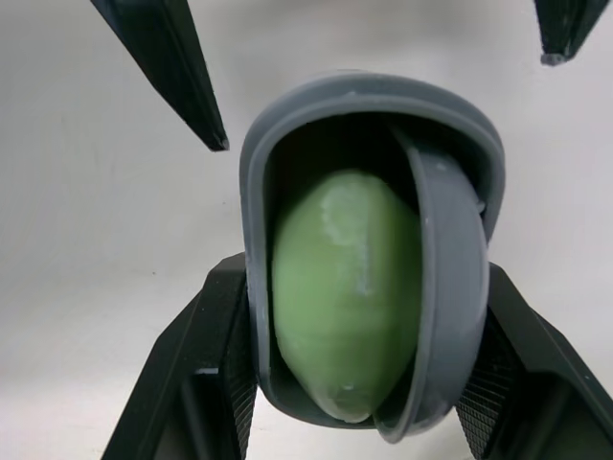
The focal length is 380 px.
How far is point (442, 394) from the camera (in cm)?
5.8
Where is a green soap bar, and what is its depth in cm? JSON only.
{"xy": [348, 243], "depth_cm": 5.5}
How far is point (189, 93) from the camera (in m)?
0.07
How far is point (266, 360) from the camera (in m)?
0.07
